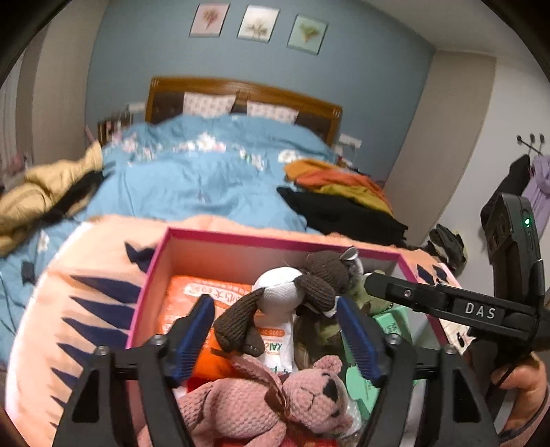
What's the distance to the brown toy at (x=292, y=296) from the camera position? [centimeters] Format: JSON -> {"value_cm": 17.8}
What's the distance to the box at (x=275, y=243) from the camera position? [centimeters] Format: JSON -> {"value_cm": 22.1}
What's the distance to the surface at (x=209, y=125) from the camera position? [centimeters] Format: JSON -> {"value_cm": 119.9}
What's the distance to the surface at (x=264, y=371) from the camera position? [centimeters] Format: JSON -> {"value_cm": 13.5}
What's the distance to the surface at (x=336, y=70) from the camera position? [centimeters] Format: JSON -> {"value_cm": 139.6}
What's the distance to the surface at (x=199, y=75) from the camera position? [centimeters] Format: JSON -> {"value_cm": 134.3}
